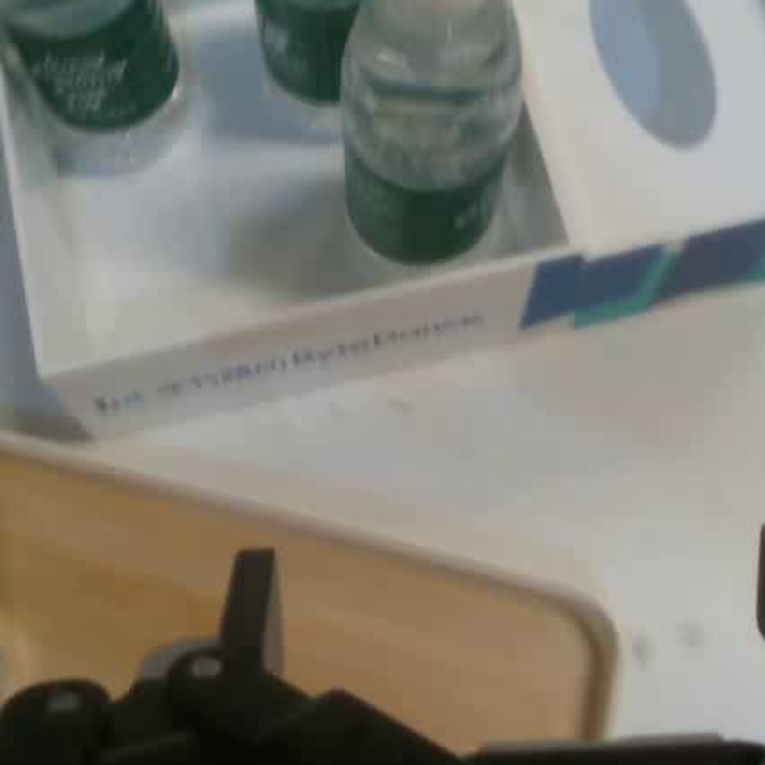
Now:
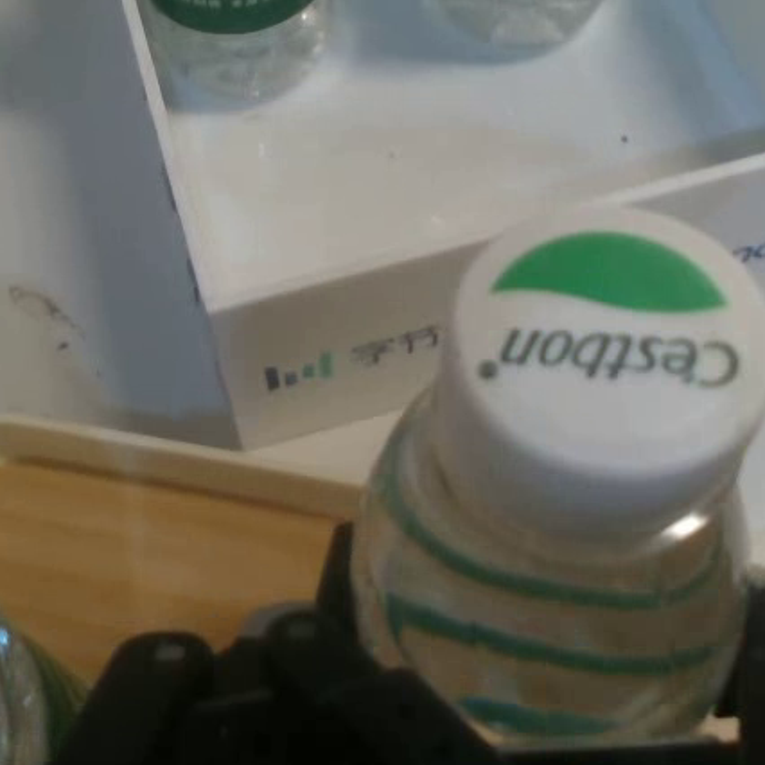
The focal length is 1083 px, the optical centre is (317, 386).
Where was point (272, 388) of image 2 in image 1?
[102, 409]
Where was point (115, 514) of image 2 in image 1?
[4, 484]
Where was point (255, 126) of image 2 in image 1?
[128, 189]
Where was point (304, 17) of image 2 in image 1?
[156, 118]
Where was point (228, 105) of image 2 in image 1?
[110, 171]
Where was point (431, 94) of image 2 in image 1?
[262, 168]
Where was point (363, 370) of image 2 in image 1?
[170, 398]
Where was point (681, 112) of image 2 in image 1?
hidden
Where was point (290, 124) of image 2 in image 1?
[154, 189]
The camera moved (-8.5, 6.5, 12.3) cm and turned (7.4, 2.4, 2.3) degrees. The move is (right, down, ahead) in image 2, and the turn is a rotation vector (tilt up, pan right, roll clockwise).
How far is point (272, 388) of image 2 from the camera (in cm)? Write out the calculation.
Same point in image 1: (102, 409)
Lens distortion: small
Without the rotation = (102, 409) rotated by (-7.4, -2.4, -2.3) degrees = (56, 561)
Parallax in x = 56 − 272 = -216 px
Pixels from centre = 56 − 317 = -261 px
Depth = (focal length × move right − pixels from centre × move ahead) / parallax = (1083 × (-8.5) − (-261) × 12.3) / (-216) = (-9205.5 − (-3210.3)) / (-216) = -5995.2 / (-216) = 27.8 cm
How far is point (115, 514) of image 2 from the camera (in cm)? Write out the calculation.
Same point in image 1: (4, 484)
Lens distortion: small
Without the rotation = (4, 484) rotated by (-7.4, -2.4, -2.3) degrees = (-46, 644)
Parallax in x = -46 − 115 = -161 px
Pixels from centre = -46 − 317 = -363 px
Depth = (focal length × move right − pixels from centre × move ahead) / parallax = (1083 × (-8.5) − (-363) × 12.3) / (-161) = (-9205.5 − (-4464.9)) / (-161) = -4740.6 / (-161) = 29.4 cm
